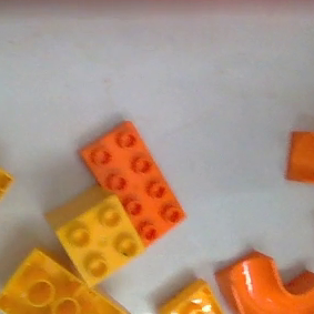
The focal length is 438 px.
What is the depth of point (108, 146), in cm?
22.5
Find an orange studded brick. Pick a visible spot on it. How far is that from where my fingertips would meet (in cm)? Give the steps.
Where the fingertips would meet: at (156, 302), depth ≈ 9.4 cm
Orange studded brick: at (134, 180), depth ≈ 23.1 cm
Forward = object depth − fingertip depth = 23.1 − 9.4 = 13.7 cm
Right of the fingertips ≈ -0.9 cm
Down from the fingertips ≈ -1.4 cm
Total distance = √(forward² + right² + down²) = √(13.7² + (-0.9)² + (-1.4)²) = 13.8 cm
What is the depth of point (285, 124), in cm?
27.8
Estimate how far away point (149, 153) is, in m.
0.234
